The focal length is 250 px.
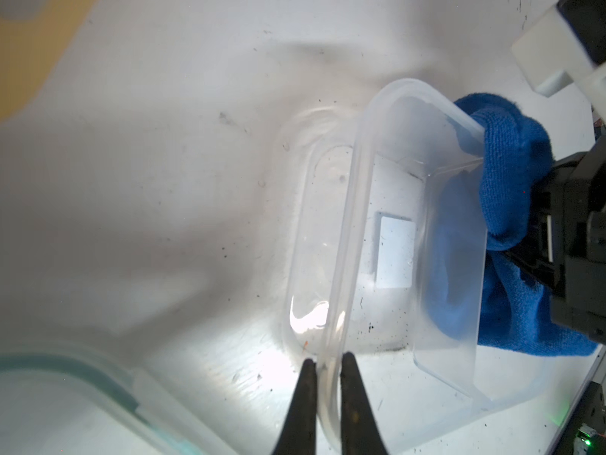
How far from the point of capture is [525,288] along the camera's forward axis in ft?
0.464

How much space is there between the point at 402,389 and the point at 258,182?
6.61 inches

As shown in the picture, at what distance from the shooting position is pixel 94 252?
107mm

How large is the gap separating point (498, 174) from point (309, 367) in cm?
13.2

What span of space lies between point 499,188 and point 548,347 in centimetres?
9.7

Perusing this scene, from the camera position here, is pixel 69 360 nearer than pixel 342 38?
Yes

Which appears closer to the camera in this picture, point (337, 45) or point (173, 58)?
point (173, 58)

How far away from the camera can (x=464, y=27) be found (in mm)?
213

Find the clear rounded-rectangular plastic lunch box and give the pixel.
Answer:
(449,276)

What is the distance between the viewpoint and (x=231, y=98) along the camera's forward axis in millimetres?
127

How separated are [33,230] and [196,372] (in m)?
0.081

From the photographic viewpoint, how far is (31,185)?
0.326 ft

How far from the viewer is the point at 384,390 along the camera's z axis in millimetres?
173

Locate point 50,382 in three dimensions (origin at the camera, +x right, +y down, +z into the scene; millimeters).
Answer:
(-92, 53, 103)

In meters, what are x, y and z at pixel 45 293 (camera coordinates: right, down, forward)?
(-0.093, 0.022, 0.101)

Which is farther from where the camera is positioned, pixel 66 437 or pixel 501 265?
pixel 501 265

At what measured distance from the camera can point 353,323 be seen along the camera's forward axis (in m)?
0.160

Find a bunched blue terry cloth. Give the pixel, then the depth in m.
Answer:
(511, 165), 0.126 m

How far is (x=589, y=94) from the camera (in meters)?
0.088
